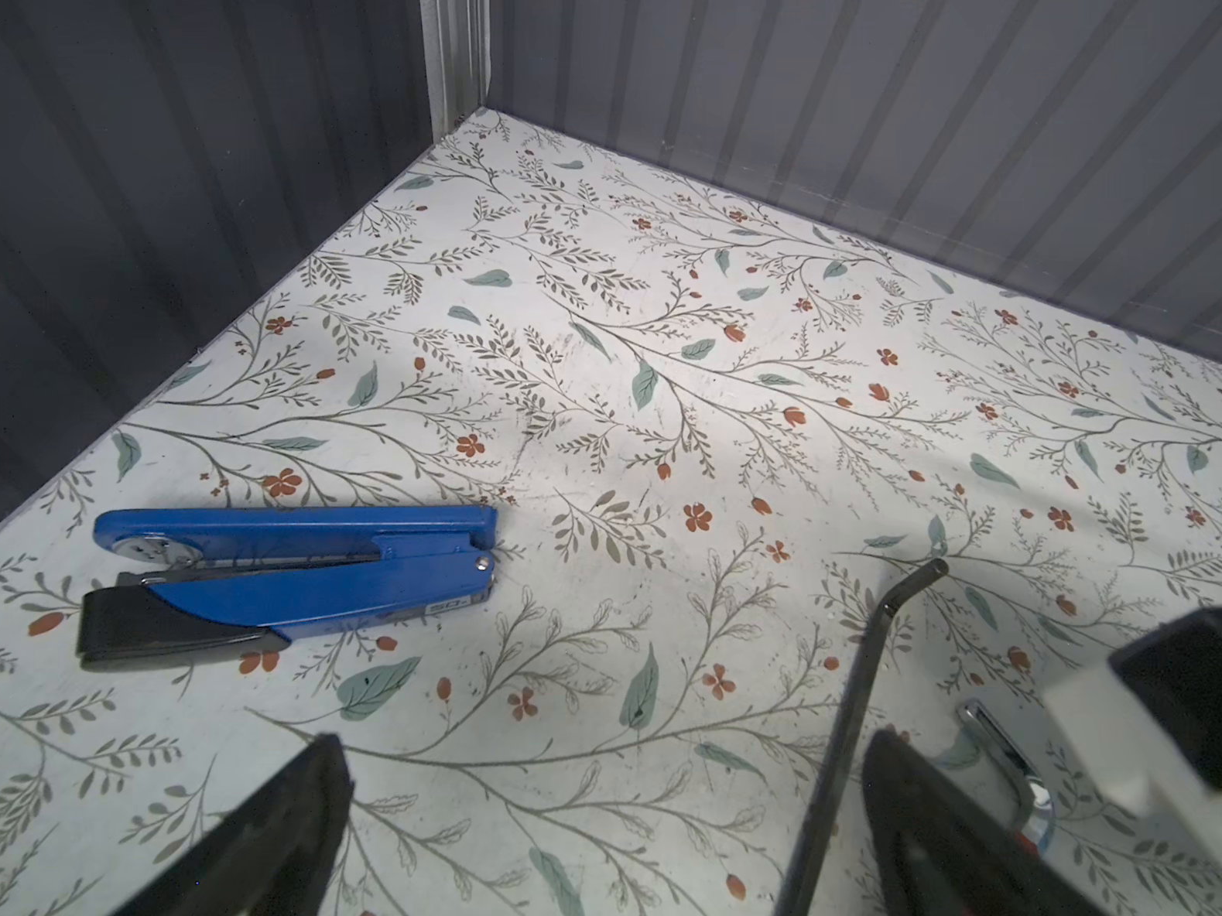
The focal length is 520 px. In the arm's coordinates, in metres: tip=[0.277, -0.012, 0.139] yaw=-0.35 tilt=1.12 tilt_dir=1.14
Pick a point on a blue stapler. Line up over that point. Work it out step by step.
Blue stapler: at (293, 571)
Going straight down, the gripper lands at: (548, 831)
Gap right in the picture ≈ -0.106 m
Gap up in the picture ≈ 0.078 m
Picture right, in the arm's axes = (cos(yaw), sin(yaw)) = (cos(-0.35), sin(-0.35)) = (0.939, -0.343)
Picture up, in the arm's axes = (-sin(yaw), cos(yaw)) = (0.343, 0.939)
Move = gap right × picture right + gap up × picture up = -0.106 × (0.939, -0.343) + 0.078 × (0.343, 0.939) = (-0.073, 0.110) m
Target = tip + move = (0.277, -0.012) + (-0.073, 0.110) = (0.204, 0.098) m
Distance to move = √((-0.073)² + 0.110²) = 0.132 m
Lined up to begin with (within 0.02 m)? 0.132 ≥ 0.02, so no
